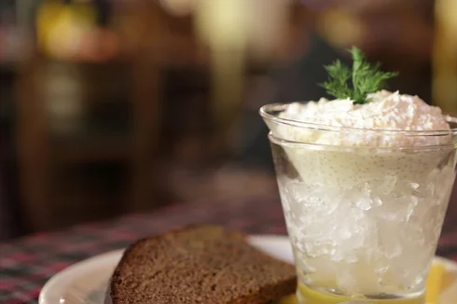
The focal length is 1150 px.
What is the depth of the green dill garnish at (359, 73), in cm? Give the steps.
Endpoints: (319, 84), (397, 72)
Physical span ≈ 3.1 cm
Span in pixels = √((397 − 319)² + (84 − 72)²) = 79 px
Distance = focal length × physical span ÷ span in pixels = 1150 × 3.1 ÷ 79 = 45.1 cm
